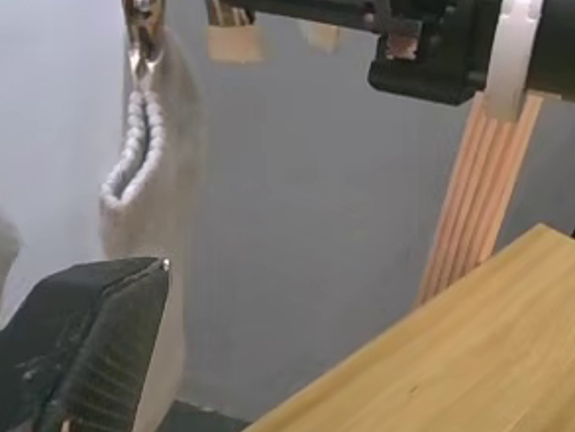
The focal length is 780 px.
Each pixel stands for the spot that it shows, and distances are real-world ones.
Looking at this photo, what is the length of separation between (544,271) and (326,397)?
0.225 meters

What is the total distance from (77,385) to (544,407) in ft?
1.326

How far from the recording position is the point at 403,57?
220 millimetres

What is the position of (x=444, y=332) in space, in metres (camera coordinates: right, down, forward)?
(0.101, 0.076, 0.493)

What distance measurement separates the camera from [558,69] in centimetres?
21.1

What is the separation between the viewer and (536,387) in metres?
0.443

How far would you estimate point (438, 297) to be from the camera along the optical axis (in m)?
0.527

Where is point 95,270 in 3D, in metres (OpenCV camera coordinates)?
(-0.022, 0.007, 0.093)

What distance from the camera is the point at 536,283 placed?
54.9cm

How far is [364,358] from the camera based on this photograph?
457 millimetres

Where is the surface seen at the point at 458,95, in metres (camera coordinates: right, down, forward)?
(0.050, -0.035, 0.226)

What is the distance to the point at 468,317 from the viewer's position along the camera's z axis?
51.0cm

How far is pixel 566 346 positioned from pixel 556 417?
0.237ft

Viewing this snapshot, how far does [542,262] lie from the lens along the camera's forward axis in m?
0.578

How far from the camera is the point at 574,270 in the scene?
0.569 metres
